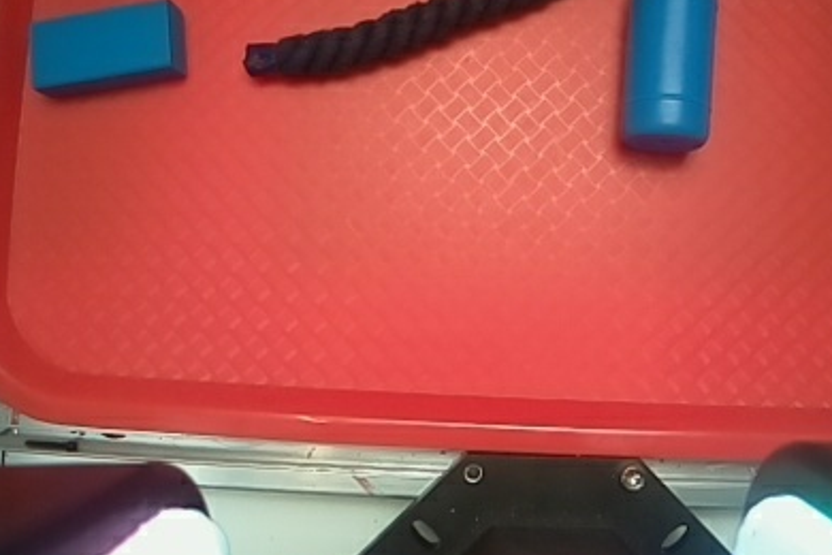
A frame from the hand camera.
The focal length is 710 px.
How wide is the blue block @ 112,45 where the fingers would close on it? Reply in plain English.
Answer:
My estimate is 32 mm.
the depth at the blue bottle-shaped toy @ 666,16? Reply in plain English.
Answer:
The camera is 265 mm from the blue bottle-shaped toy @ 666,16.
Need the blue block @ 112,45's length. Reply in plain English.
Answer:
I make the blue block @ 112,45 about 66 mm.
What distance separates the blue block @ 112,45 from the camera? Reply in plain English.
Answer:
It's roughly 279 mm from the lens.
